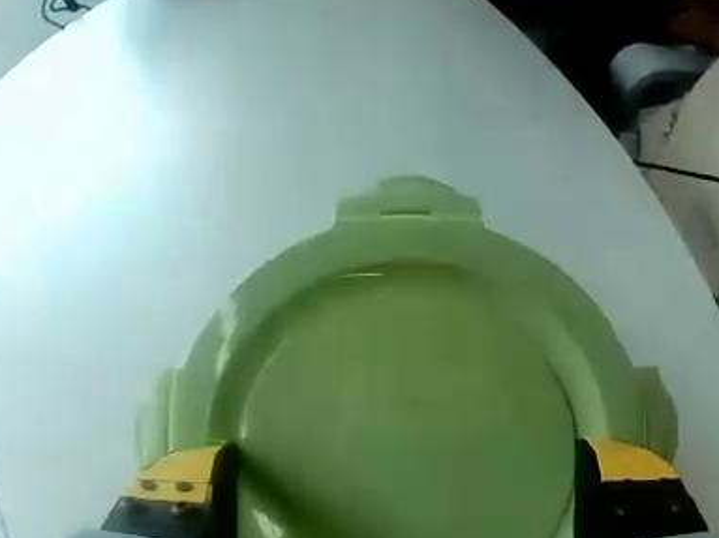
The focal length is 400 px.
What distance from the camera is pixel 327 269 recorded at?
135 mm

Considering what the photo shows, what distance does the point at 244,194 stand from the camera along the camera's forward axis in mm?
242

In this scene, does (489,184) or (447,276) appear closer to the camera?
(447,276)

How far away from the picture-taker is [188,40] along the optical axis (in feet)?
1.057

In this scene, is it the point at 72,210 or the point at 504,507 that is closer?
the point at 504,507

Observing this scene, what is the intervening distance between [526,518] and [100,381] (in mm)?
244

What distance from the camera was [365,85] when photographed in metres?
0.267

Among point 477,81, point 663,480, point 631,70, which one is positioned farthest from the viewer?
point 631,70

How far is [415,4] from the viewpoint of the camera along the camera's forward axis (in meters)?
0.305

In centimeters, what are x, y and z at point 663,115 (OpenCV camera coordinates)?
(32.5, -17.5, 31.6)

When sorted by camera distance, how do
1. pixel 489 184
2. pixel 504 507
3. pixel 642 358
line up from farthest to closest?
pixel 489 184, pixel 642 358, pixel 504 507

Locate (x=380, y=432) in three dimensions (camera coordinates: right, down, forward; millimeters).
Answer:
(6, 52, 119)

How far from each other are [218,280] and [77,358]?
12.2cm

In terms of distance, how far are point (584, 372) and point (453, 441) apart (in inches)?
1.95

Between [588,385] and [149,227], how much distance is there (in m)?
0.263

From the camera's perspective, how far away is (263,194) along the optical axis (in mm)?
240

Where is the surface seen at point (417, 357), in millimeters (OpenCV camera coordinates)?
(19, 29, 126)

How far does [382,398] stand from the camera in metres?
0.122

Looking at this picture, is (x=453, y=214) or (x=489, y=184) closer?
(x=453, y=214)

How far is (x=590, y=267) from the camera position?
20.1cm

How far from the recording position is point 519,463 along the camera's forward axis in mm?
109

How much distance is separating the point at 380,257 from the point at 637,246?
0.177 m

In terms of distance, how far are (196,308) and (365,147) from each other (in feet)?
0.467
